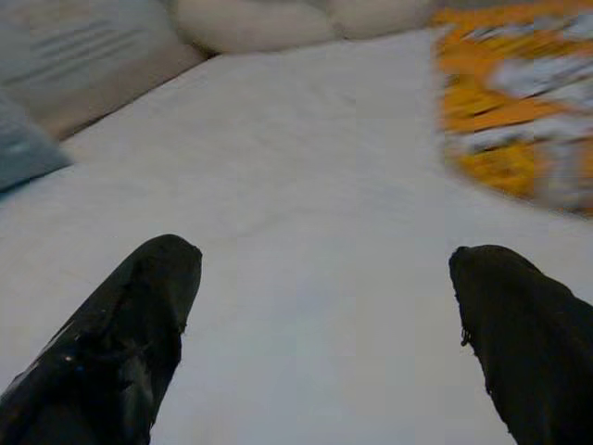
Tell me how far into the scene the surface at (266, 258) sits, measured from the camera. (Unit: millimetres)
357 mm
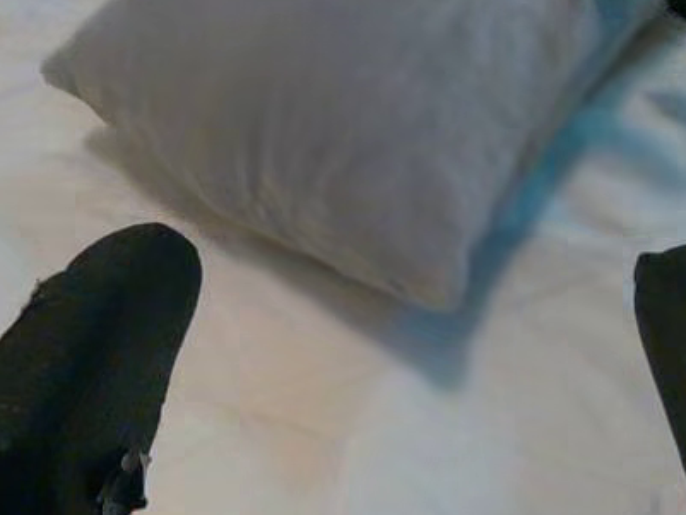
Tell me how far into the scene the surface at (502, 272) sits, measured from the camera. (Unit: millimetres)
339 mm
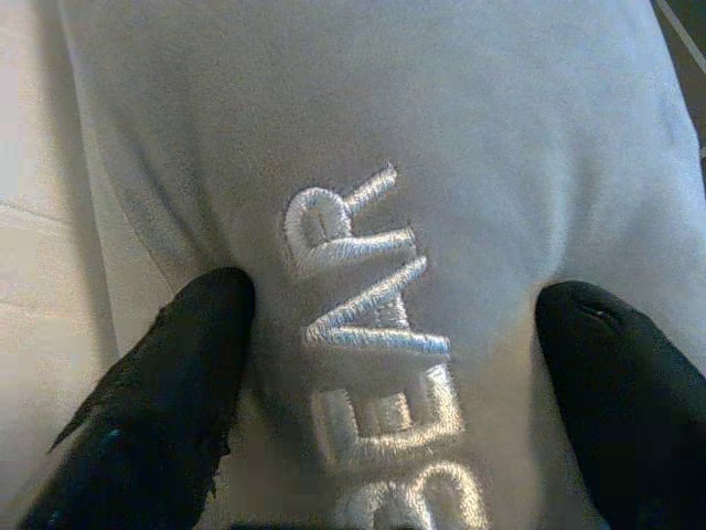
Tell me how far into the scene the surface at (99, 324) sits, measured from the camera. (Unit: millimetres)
135 mm
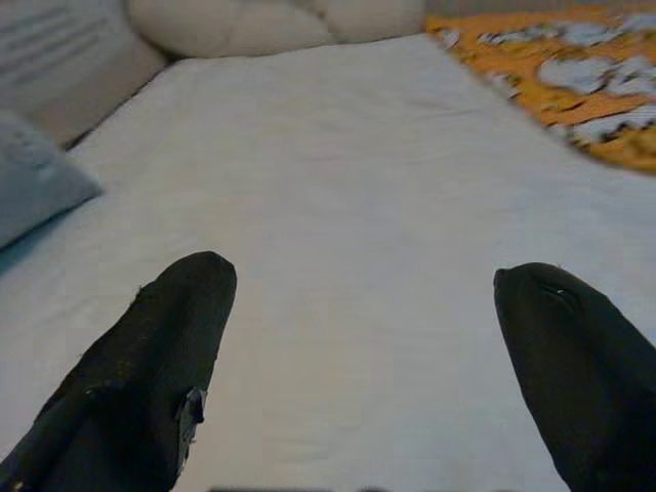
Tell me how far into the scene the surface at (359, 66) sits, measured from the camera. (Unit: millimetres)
883 mm
